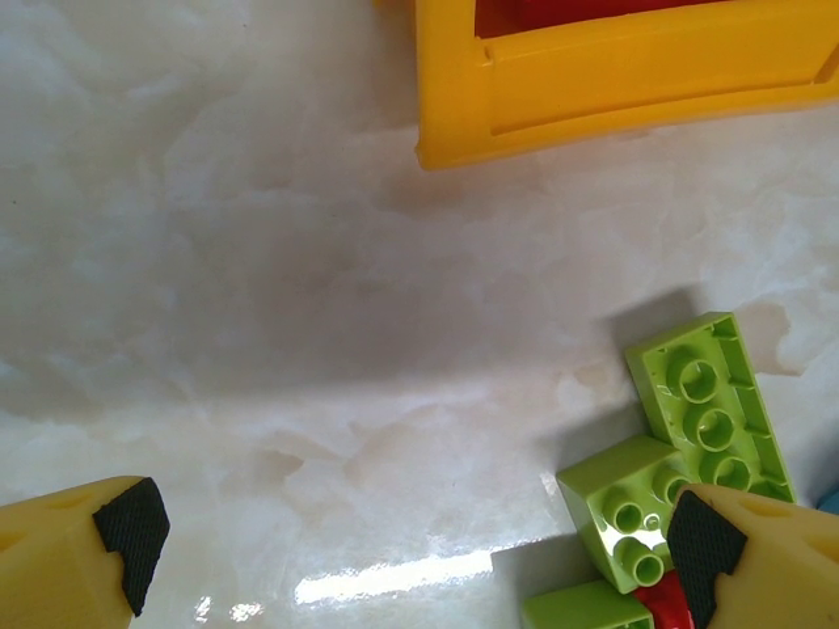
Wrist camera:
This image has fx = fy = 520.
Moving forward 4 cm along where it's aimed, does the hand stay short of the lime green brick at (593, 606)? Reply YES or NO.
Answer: NO
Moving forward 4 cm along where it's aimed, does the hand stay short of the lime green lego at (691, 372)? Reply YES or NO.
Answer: YES
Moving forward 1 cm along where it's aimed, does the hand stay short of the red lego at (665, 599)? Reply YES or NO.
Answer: YES
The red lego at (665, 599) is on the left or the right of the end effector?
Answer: Right, I think.
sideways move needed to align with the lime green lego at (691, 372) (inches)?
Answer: 3.3 in right or so.
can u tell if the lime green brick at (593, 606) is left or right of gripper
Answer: Looks like right.
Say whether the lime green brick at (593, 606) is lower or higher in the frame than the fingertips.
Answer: In the frame, the lime green brick at (593, 606) appears lower than the fingertips.
